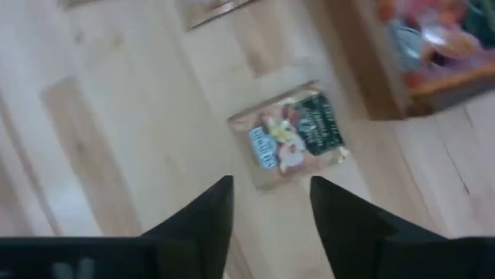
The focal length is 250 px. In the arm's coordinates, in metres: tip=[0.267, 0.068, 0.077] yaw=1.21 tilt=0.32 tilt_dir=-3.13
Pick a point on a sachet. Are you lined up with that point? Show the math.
Sachet: pixel (294, 136)
Spot straight below the gripper: (275, 159)
Error right in the picture ~ 0.014 m
Error up in the picture ~ 0.018 m
Picture right, in the arm's axes = (cos(yaw), sin(yaw)) = (cos(1.21), sin(1.21)) = (0.353, 0.936)
Picture up, in the arm's axes = (-sin(yaw), cos(yaw)) = (-0.936, 0.353)
Move = error right * picture right + error up * picture up = 0.014 * (0.353, 0.936) + 0.018 * (-0.936, 0.353) = (-0.012, 0.019) m
Goal = tip + move = (0.267, 0.068) + (-0.012, 0.019) = (0.255, 0.087) m
Length of the move = sqrt((-0.012)**2 + 0.019**2) = 0.022 m
Lined up (within 0.02 m)? 0.022 >= 0.02, so no
